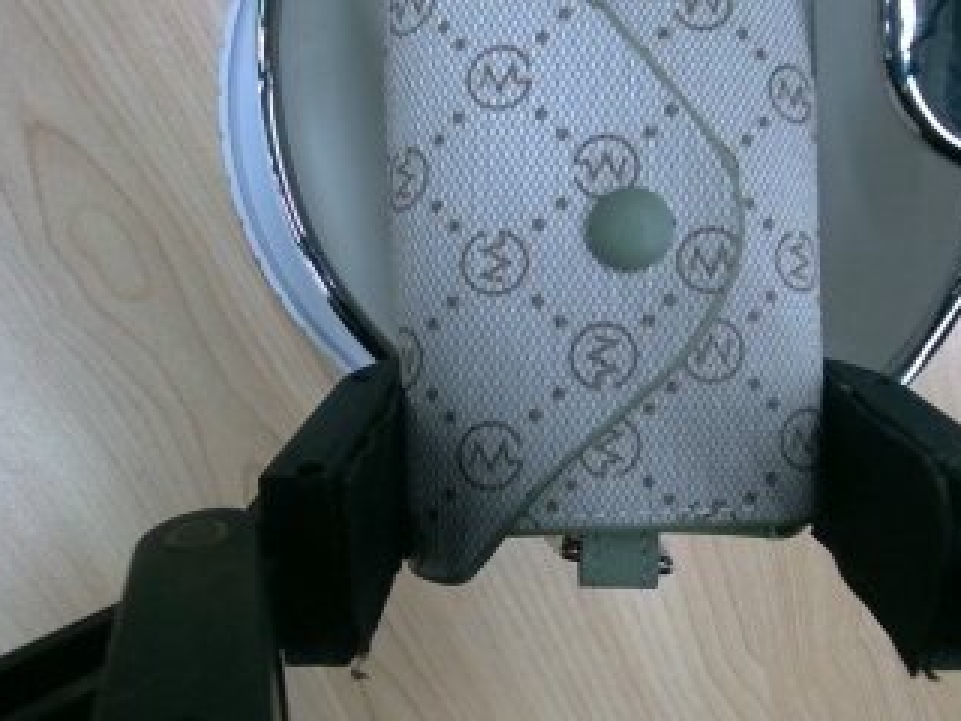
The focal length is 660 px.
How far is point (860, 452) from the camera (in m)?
0.08
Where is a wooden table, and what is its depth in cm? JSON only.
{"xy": [67, 301], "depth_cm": 16.2}
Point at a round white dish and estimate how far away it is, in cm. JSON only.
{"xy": [301, 226], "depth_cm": 11.0}
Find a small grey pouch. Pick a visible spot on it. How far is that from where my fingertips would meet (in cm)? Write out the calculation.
Where the fingertips would meet: at (606, 398), depth ≈ 11.2 cm
Small grey pouch: at (602, 256), depth ≈ 8.1 cm
Forward = object depth - fingertip depth = 8.1 - 11.2 = -3.1 cm
Right of the fingertips ≈ -0.3 cm
Down from the fingertips ≈ -1.9 cm
Distance = √(forward² + right² + down²) = √((-3.1)² + (-0.3)² + (-1.9)²) = 3.6 cm
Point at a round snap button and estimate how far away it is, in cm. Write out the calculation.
Position in the image: (629, 229)
Edges: (590, 210), (668, 249)
Span in the image = √((668 - 590)² + (249 - 210)²) = 87 px
Real span ≈ 1.1 cm
Distance from the camera = focal length × real span / span in the image = 660 × 1.1 / 87 = 8.3 cm
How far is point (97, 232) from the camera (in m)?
0.16
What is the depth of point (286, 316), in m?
0.18
